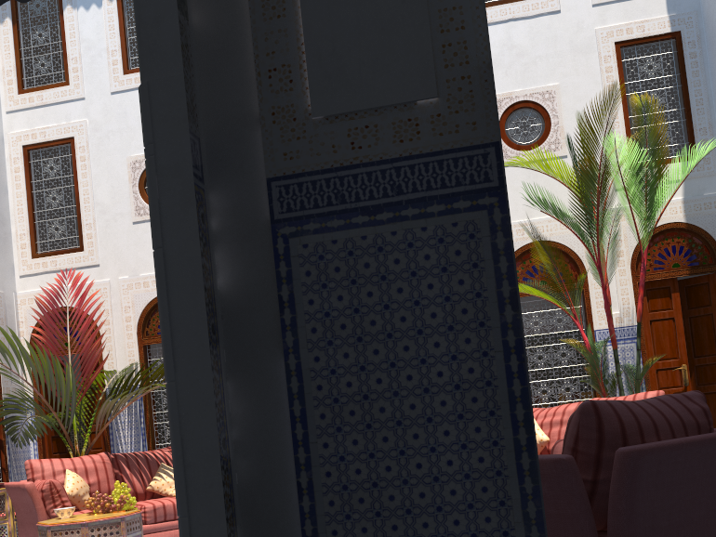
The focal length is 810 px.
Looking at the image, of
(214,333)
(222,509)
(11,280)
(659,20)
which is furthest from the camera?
(11,280)

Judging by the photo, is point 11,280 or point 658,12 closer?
point 658,12

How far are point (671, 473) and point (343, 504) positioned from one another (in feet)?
3.35

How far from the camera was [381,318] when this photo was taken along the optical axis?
5.29 feet

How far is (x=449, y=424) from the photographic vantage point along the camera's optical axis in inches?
61.2

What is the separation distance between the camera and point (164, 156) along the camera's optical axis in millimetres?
1441

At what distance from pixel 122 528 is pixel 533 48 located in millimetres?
4564

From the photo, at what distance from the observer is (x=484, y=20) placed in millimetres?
1678

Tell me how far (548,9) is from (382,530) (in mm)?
5690

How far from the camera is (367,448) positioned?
5.16 ft

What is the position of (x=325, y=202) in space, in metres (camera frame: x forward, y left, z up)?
(1.68, 0.06, 0.13)

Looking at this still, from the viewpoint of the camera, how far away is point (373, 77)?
66.7 inches

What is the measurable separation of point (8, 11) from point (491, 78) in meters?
6.79

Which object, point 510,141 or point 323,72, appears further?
point 510,141

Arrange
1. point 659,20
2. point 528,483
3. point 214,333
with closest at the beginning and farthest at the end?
point 528,483, point 214,333, point 659,20

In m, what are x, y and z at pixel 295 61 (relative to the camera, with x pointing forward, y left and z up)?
(1.74, 0.13, 0.42)

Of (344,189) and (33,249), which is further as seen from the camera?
(33,249)

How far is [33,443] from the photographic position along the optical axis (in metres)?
6.66

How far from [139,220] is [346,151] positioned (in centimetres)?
543

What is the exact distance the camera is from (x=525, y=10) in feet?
21.4

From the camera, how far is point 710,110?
613 cm

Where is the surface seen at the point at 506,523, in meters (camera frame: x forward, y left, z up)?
(1.50, -0.28, -0.48)

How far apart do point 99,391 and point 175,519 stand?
192 cm
